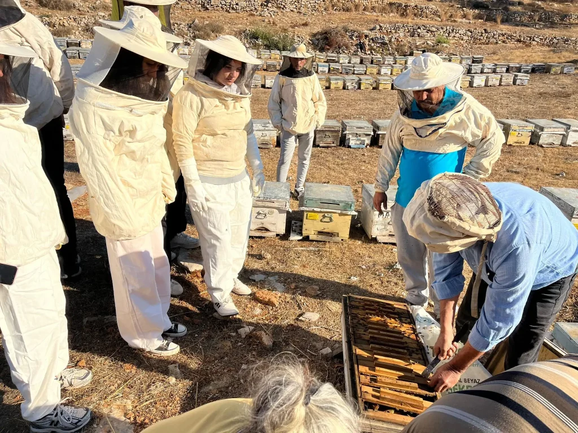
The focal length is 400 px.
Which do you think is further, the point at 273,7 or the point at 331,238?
the point at 273,7

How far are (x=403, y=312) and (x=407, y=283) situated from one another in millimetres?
628

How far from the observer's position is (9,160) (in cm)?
178

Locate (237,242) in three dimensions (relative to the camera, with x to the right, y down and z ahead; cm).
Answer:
(-43, 22, 334)

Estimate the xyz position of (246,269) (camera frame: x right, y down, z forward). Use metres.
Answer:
(-0.43, 0.55, 4.12)

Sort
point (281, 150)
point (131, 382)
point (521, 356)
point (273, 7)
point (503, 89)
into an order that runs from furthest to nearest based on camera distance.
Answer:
point (273, 7) > point (503, 89) > point (281, 150) > point (131, 382) > point (521, 356)

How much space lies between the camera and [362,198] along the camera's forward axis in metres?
4.83

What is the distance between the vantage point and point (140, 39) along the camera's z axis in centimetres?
216

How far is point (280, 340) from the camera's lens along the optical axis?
3168 millimetres

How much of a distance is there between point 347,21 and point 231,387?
2648 cm

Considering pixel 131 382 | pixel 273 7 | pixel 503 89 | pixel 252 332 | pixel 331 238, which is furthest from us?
pixel 273 7

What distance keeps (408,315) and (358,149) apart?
564 centimetres

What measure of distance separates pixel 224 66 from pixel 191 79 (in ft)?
0.82

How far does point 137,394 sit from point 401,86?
106 inches

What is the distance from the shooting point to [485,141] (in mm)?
2939

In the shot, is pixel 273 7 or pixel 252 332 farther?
pixel 273 7

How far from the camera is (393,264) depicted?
431cm

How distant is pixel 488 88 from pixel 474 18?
18934 mm

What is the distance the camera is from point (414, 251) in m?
3.20

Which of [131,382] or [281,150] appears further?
[281,150]

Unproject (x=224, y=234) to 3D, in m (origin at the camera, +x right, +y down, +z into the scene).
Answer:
(-0.50, 0.14, 3.05)

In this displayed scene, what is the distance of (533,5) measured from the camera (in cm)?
3077

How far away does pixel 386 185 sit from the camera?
3.52 metres
